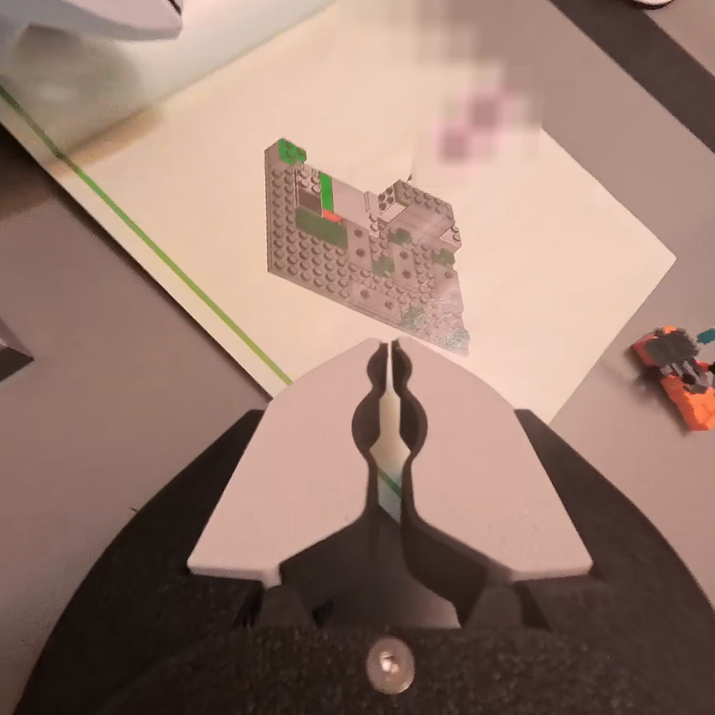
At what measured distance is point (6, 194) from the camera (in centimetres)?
16.2

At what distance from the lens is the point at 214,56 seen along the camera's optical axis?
18.2 centimetres

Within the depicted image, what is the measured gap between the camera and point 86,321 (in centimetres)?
15.3

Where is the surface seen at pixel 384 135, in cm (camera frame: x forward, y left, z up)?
(18.5, -1.4, 9.6)

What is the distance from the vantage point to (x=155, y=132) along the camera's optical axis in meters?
0.172

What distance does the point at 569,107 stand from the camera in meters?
0.206

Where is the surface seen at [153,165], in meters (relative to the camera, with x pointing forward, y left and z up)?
(0.168, 0.075, 0.072)

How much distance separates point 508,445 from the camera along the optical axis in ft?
0.274

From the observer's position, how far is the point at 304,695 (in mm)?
46

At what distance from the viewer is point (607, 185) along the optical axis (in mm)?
196

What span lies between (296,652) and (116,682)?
0.022 meters

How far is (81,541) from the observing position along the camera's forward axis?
13.4cm

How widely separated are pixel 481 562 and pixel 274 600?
0.031 metres

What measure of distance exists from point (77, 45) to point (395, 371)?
15.8 cm

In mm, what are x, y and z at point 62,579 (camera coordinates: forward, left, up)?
(131, 86, -66)
